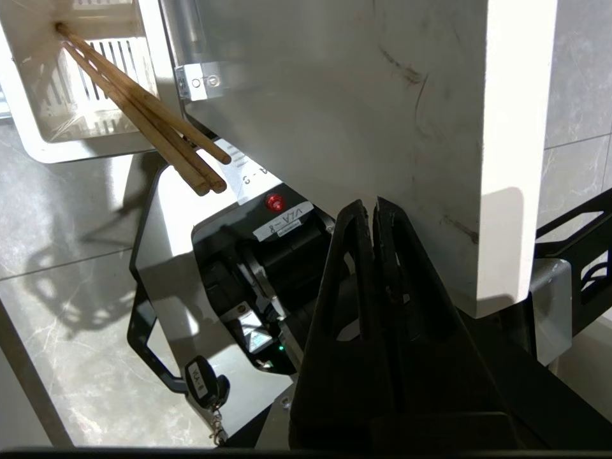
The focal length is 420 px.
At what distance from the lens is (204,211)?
2.124 ft

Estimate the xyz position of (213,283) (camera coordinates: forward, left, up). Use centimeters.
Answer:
(69.8, 15.2, -8.9)

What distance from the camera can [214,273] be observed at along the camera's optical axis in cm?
68.8

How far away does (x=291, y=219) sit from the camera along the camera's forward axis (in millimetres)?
709

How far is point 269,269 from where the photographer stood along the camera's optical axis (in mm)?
728

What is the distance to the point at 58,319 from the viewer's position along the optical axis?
0.853 meters

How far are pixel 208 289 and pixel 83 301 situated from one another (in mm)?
332

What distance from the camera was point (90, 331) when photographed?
88.5cm

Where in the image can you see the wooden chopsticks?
(145, 115)

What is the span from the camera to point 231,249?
689 mm

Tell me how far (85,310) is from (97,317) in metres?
0.028

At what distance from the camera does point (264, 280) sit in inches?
28.75

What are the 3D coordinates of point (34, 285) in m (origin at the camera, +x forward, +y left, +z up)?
(0.817, 0.512, -0.107)
